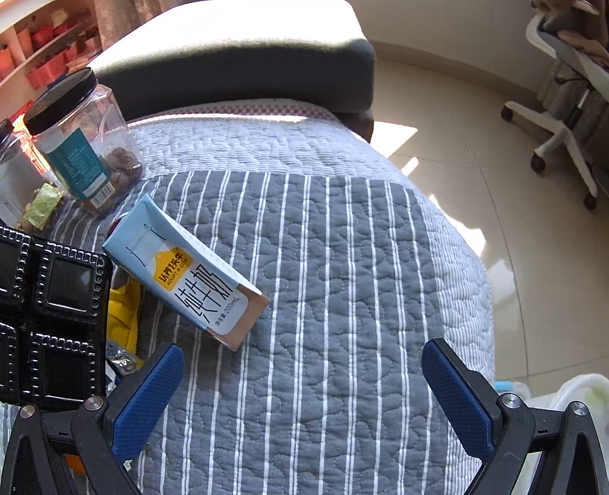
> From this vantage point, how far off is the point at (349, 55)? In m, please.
0.291 metres.
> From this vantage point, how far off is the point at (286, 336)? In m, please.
0.208 metres.
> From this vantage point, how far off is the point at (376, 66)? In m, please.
1.026 metres.
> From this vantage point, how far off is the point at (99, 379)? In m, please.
0.125 metres.
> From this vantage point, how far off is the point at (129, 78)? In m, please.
0.295 metres.
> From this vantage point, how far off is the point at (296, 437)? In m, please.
0.170 metres.
